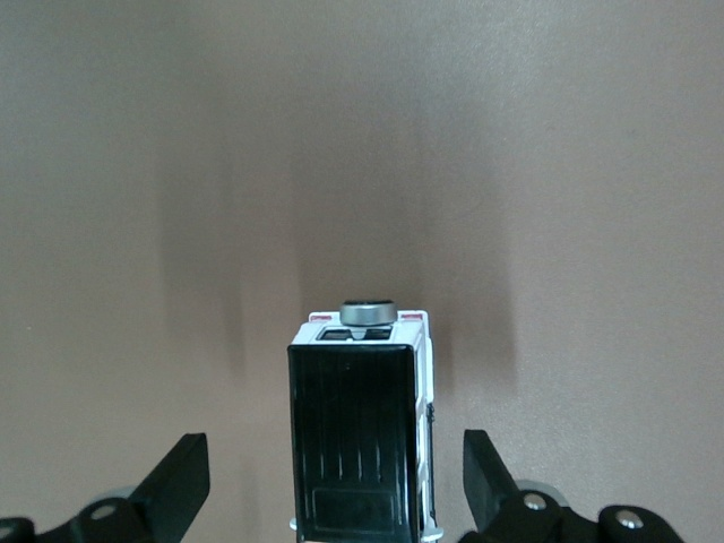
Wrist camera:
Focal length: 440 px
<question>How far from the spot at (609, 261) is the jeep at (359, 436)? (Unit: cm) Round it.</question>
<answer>12</answer>
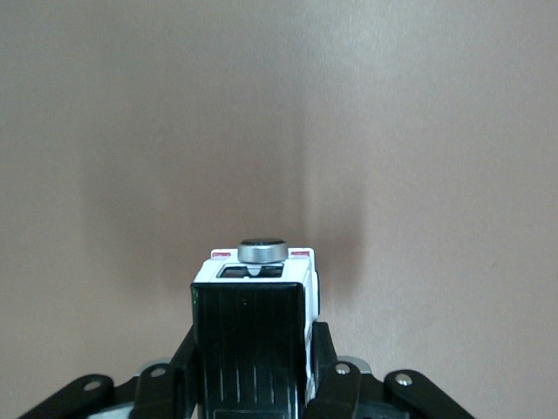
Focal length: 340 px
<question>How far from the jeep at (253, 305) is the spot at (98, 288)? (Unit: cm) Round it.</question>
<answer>10</answer>
